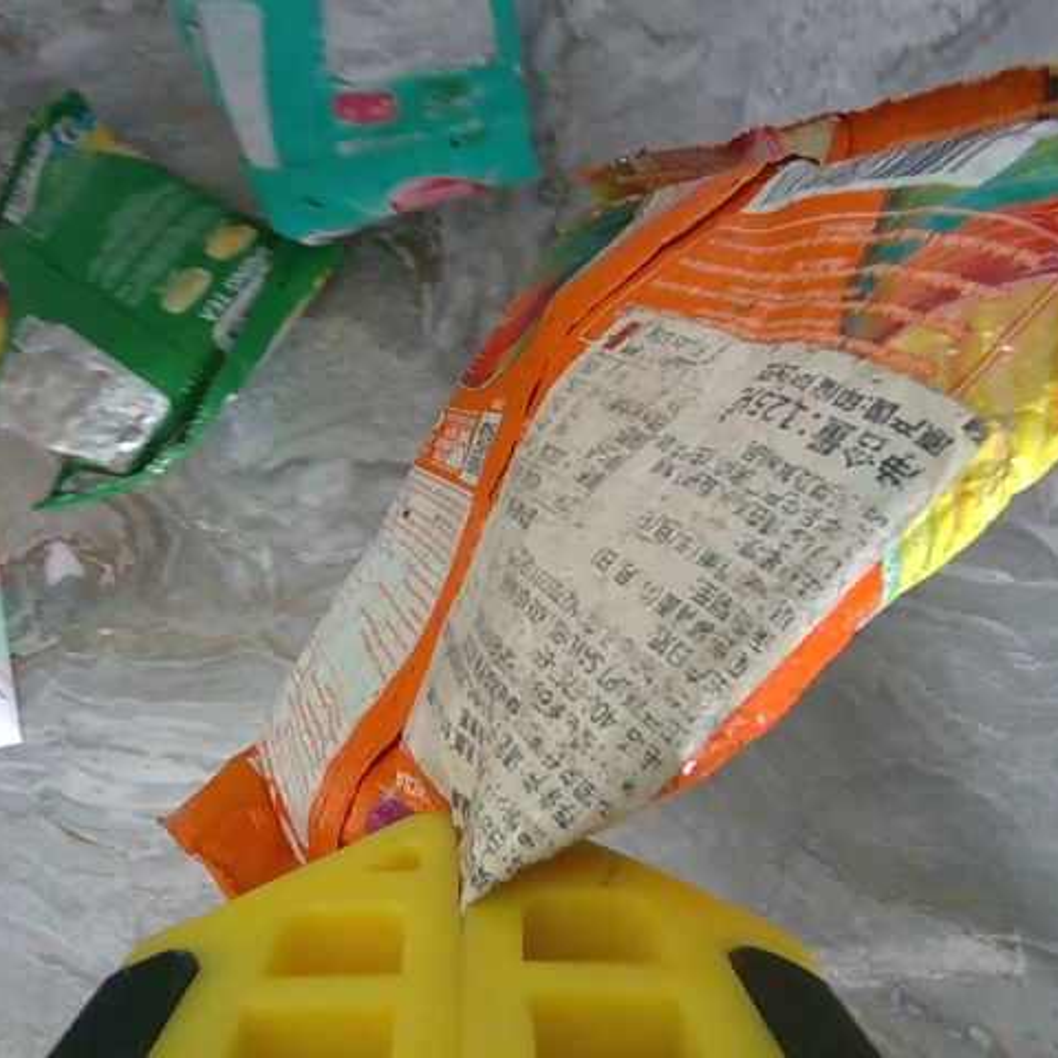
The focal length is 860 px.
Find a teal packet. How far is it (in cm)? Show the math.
Pixel: (393, 111)
Edge pixels: (235, 123), (520, 79)
Size in pixels = √((520 − 235)² + (123 − 79)²) = 288 px
Physical size ≈ 8.3 cm
Depth = focal length × physical size ÷ size in pixels = 860 × 8.3 ÷ 288 = 24.8 cm
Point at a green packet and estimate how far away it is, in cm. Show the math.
Pixel: (128, 303)
Edge pixels: (36, 441), (189, 183)
Size in pixels = √((189 − 36)² + (441 − 183)²) = 300 px
Physical size ≈ 10.5 cm
Depth = focal length × physical size ÷ size in pixels = 860 × 10.5 ÷ 300 = 30.1 cm
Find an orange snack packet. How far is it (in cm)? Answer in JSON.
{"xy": [818, 336], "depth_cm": 8.5}
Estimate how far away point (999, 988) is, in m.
0.221
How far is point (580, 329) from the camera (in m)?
0.116
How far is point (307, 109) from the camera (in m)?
0.242
